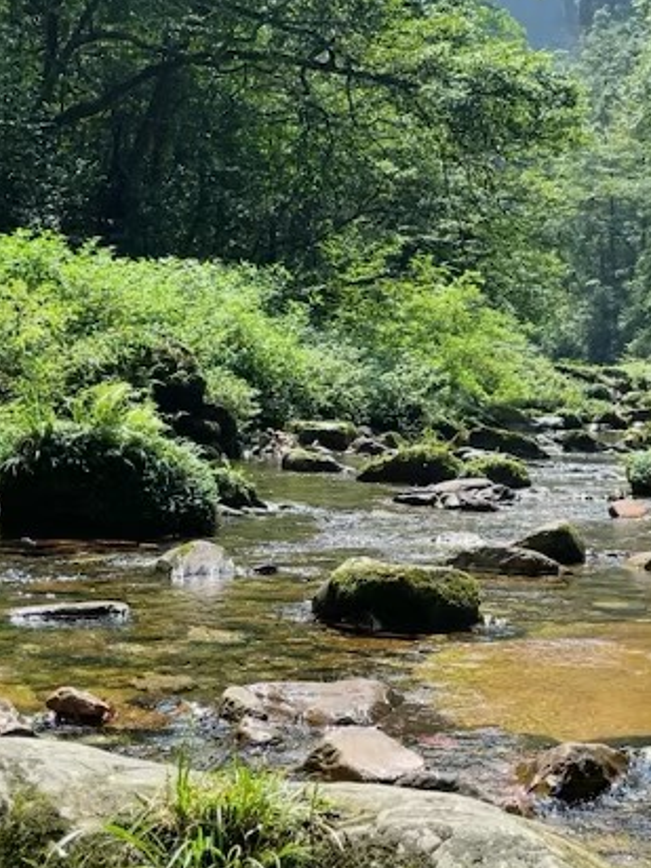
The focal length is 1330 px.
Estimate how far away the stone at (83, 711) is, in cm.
621.9
